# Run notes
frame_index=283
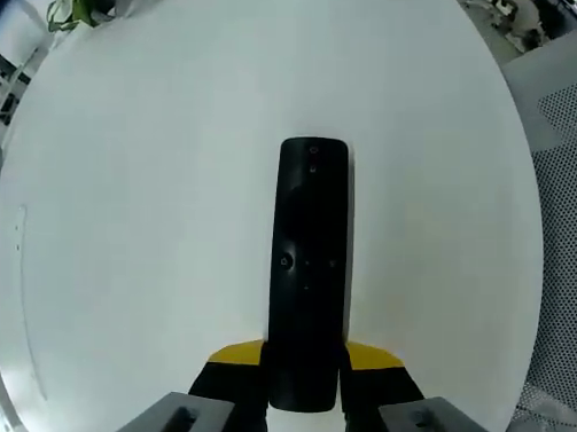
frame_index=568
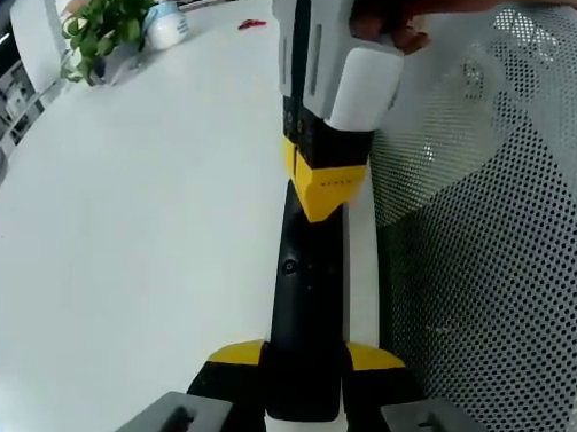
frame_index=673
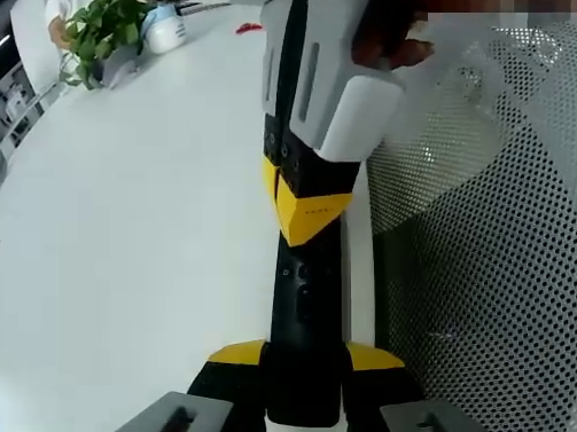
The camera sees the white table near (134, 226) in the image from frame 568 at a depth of 17.6 cm.
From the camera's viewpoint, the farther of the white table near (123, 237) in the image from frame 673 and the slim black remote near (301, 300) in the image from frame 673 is the white table.
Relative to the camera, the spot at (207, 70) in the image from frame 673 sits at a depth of 33.5 cm.
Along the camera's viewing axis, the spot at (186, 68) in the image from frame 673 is 35.8 cm out.
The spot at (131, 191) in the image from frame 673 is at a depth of 19.7 cm.
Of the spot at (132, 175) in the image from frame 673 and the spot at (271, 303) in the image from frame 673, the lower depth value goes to the spot at (271, 303) in the image from frame 673.
